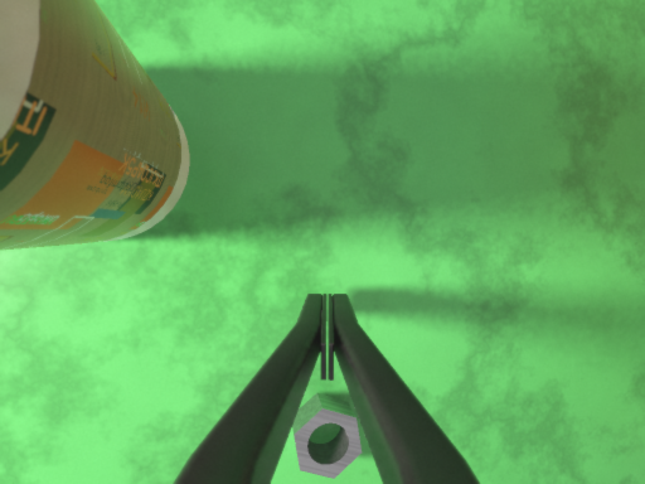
Tell me if the tool tip is pointed at point 258,204 with no more than 0.02 m of miss.
=> Nope.
so is point 153,72 left of the tool tip or what
=> Yep.
Would you say the end effector should go up or down, in its camera view, to point directly at the nut?
=> Nudge it down.
In the robot's wrist image, does the tool tip move up or down to aim at point 153,72?
=> Camera frame says up.
Which way should I jog the tool to line it up with point 270,298, left or right?
=> Left, no doubt.
